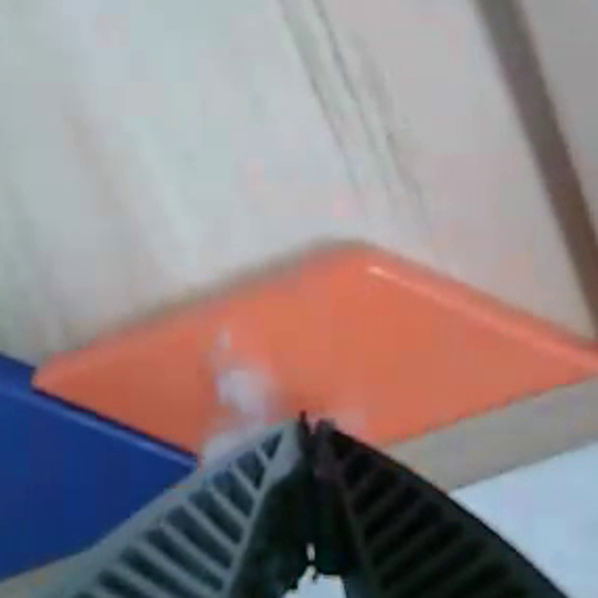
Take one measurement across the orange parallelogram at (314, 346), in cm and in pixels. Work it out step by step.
Physical size ≈ 6.7 cm
Opposite edges: (54, 355), (591, 337)
Size in pixels = √((591 - 54)² + (355 - 337)²) = 537 px
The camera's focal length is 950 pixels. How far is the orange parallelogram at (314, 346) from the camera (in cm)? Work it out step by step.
Depth = focal length · physical size / size in pixels = 950 · 6.7 / 537 = 11.9 cm
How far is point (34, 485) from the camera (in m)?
0.120
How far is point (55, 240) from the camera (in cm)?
11.7
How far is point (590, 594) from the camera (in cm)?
13.3
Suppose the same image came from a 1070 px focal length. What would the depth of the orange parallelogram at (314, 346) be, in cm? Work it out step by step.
Depth = focal length · physical size / size in pixels = 1070 · 6.7 / 537 = 13.4 cm
